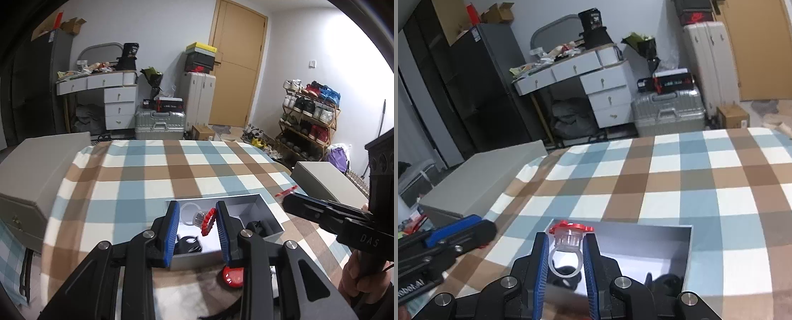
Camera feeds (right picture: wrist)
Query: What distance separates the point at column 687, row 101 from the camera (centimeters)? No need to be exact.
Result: 126cm
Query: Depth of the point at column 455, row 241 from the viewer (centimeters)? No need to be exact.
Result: 13cm
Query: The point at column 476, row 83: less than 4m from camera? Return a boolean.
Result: true
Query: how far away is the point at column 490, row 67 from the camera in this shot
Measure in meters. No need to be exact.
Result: 1.74m
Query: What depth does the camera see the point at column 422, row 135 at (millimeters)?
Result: 2563mm
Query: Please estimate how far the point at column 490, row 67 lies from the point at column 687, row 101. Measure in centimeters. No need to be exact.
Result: 167cm
